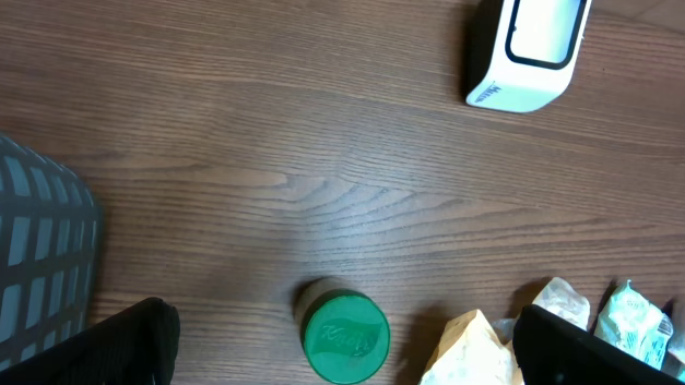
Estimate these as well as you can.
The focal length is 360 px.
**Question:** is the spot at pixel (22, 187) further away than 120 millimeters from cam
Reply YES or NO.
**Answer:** YES

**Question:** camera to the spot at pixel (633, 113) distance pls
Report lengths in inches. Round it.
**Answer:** 17 inches

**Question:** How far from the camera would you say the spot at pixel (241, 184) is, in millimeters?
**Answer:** 336 millimeters

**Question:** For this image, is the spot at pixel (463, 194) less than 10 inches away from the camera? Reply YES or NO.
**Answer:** NO

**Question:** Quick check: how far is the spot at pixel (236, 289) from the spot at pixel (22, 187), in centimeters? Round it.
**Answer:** 19 centimeters

